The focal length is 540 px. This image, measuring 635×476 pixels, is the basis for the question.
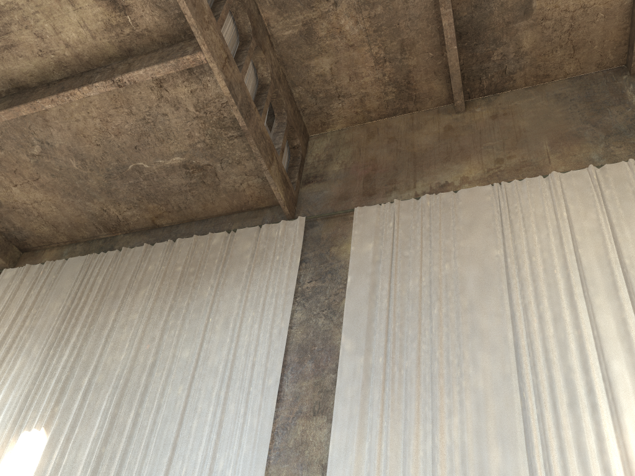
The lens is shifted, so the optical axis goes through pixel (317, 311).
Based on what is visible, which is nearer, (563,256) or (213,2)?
(563,256)

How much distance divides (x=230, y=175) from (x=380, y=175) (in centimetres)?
297

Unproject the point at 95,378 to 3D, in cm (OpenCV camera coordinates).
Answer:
(-400, 120, 981)

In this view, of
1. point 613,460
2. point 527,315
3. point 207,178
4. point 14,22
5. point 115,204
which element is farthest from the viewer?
point 115,204

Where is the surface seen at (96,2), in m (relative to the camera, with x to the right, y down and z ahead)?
(-3.37, -4.71, 8.31)

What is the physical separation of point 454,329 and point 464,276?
0.98 m

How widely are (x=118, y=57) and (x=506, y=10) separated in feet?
22.5

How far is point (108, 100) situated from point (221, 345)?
4829 mm

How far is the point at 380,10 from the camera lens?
10.1 meters

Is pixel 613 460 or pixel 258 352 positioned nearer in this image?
pixel 613 460

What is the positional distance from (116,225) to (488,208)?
8063mm

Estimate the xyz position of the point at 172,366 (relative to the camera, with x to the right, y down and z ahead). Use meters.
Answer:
(-2.49, 0.94, 9.36)

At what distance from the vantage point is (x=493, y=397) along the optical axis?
715cm

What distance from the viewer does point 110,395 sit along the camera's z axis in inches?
369

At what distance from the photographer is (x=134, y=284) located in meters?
11.0

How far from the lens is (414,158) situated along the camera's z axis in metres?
10.8

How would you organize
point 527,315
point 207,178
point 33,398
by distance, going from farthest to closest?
point 207,178 → point 33,398 → point 527,315

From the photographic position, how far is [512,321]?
7766mm

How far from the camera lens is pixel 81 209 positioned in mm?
12003

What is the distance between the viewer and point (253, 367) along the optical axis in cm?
876

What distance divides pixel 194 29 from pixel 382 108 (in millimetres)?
4977

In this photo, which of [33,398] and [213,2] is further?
[33,398]

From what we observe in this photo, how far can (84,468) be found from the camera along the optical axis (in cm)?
863
